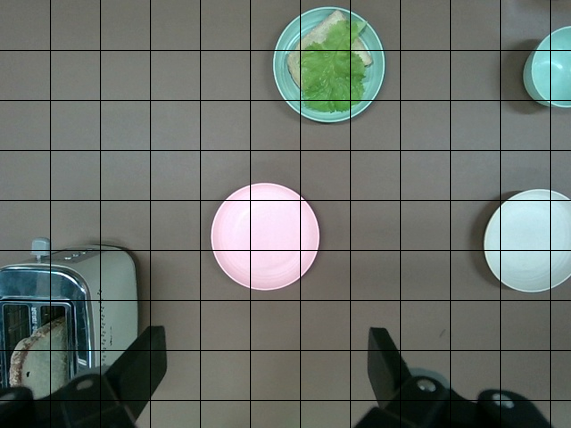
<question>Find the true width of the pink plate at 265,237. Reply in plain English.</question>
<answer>The estimated width of the pink plate at 265,237 is 7.9 in.</answer>
